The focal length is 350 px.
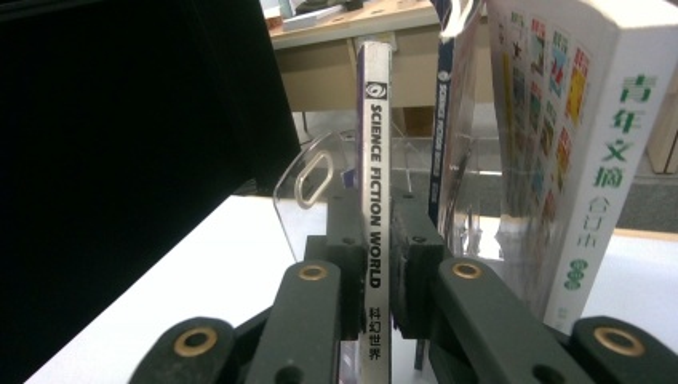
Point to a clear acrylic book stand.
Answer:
(311, 180)

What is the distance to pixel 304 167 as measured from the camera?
1.211 feet

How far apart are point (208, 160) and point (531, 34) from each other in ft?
5.145

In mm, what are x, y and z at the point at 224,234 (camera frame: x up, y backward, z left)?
(-66, -542, 178)

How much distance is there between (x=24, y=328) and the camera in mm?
1001

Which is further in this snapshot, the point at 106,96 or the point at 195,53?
the point at 195,53

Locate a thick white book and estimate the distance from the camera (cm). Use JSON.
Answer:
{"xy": [578, 160], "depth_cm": 14.1}

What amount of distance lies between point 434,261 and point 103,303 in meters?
1.459

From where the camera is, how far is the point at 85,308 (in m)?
1.154

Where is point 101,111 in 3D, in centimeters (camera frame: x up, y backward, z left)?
(27.1, -115.0, 79.1)

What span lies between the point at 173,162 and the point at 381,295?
4.965 feet

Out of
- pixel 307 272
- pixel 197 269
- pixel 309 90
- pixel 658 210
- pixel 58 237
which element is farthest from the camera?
pixel 309 90

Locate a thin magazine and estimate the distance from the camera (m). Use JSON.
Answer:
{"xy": [446, 120], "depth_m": 0.158}

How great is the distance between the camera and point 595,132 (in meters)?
0.125

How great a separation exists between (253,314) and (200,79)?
1.356 m

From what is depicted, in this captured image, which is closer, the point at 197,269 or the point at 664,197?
the point at 197,269

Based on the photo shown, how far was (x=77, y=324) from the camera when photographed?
3.717ft

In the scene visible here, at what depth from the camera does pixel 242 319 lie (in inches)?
15.42

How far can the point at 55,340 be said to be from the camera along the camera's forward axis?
1.077 meters

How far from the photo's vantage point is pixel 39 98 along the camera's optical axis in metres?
0.989
